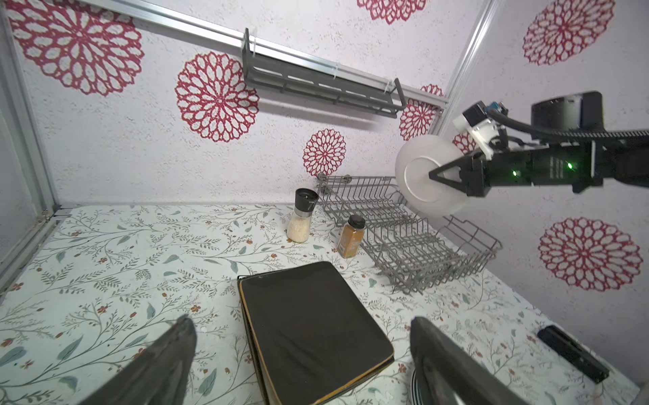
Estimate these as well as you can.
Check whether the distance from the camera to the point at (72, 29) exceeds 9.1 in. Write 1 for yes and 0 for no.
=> 1
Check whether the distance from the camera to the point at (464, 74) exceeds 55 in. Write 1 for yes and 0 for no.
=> 0
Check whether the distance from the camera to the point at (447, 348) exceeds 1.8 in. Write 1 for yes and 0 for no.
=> 1
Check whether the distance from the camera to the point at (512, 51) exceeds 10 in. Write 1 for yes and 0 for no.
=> 1
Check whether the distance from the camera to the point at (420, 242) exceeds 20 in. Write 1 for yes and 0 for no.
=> 1
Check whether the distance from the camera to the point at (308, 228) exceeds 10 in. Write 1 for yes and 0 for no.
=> 1
